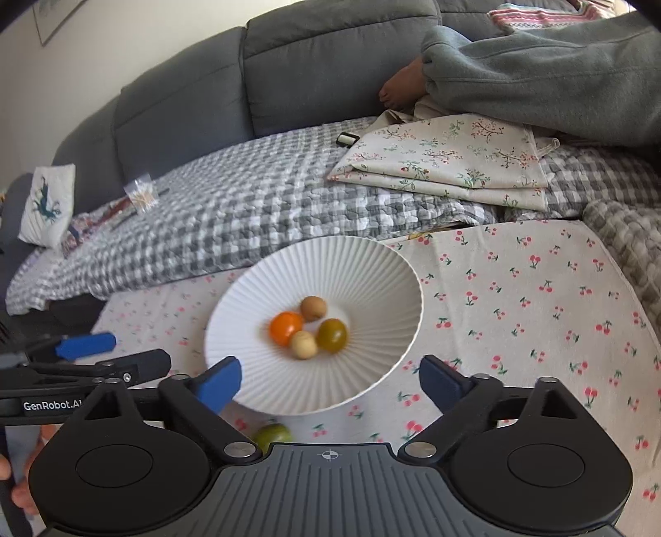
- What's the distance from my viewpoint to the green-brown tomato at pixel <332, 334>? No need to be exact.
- 11 in
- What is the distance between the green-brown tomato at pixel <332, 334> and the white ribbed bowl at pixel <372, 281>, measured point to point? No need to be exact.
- 3 in
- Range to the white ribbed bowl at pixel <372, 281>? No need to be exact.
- 12 in
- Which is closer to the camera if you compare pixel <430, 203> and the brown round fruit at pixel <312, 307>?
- the brown round fruit at pixel <312, 307>
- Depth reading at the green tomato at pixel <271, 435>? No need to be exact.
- 9 in
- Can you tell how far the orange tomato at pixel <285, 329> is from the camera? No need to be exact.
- 12 in
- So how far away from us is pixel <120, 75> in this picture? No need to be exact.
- 34 in
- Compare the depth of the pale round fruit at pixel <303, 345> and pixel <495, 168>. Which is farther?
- pixel <495, 168>
